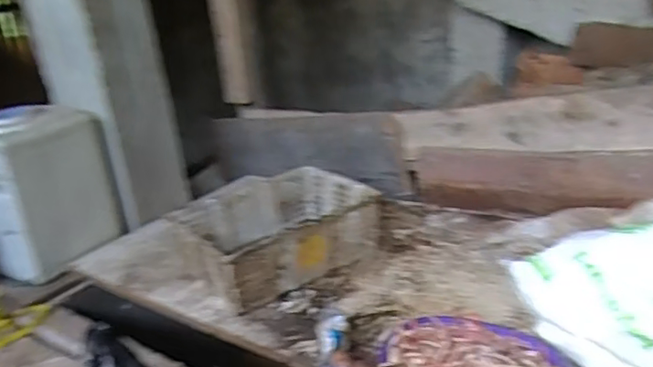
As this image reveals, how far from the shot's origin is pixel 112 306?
63.30 inches

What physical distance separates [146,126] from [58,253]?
461 millimetres

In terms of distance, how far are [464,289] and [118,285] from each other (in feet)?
2.756

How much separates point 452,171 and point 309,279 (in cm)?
55.5

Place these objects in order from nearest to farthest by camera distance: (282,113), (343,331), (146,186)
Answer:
(343,331) → (146,186) → (282,113)

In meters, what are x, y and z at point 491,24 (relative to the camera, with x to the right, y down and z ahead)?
(0.755, -0.729, 2.729)

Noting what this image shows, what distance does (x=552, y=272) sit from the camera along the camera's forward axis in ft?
3.579

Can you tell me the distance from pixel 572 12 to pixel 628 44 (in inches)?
12.96

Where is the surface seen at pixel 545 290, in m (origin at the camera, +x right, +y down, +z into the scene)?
(0.394, 0.193, 1.090)

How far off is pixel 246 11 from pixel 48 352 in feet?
3.993

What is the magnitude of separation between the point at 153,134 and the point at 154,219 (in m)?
0.269

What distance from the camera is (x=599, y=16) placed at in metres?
2.401

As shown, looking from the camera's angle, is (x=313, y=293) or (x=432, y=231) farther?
(x=432, y=231)

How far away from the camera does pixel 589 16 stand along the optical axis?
2431 mm

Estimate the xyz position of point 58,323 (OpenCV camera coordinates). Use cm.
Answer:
(-68.7, 35.9, 150.9)

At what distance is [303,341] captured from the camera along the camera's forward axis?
1.211 m

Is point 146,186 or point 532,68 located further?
point 532,68

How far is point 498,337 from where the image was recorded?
1.061 metres

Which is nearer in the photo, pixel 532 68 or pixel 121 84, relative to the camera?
pixel 121 84

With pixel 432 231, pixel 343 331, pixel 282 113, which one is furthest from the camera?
pixel 282 113

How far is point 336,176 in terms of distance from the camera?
1646mm

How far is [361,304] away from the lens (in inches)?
53.06

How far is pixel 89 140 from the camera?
1623 mm
